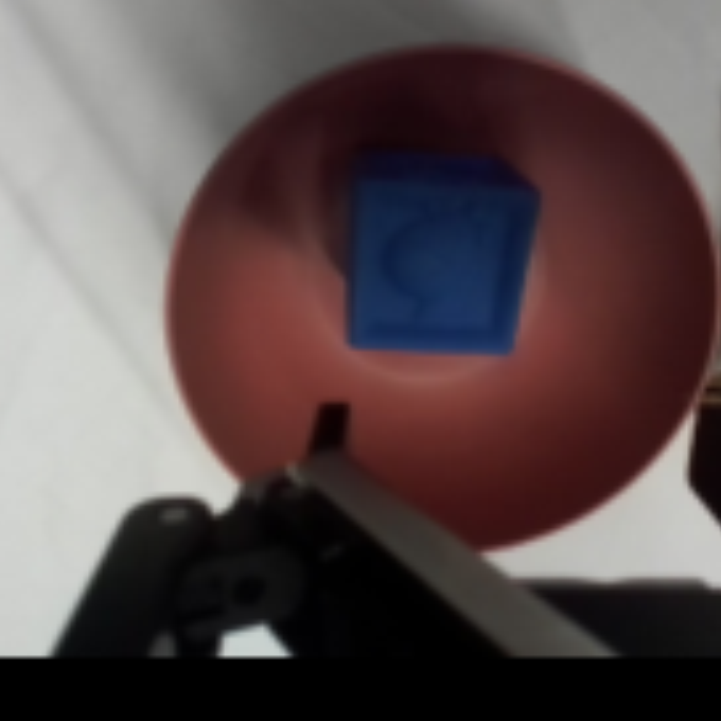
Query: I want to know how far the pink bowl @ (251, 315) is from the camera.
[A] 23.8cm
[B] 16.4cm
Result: [A]
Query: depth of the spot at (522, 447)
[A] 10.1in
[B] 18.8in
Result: [A]
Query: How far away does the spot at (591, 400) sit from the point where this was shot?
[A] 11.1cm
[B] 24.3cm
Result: [B]
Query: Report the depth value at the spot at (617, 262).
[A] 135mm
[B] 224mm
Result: [B]
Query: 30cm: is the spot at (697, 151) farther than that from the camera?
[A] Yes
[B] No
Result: [B]
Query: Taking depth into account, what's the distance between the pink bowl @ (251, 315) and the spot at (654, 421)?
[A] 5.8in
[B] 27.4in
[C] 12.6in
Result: [A]
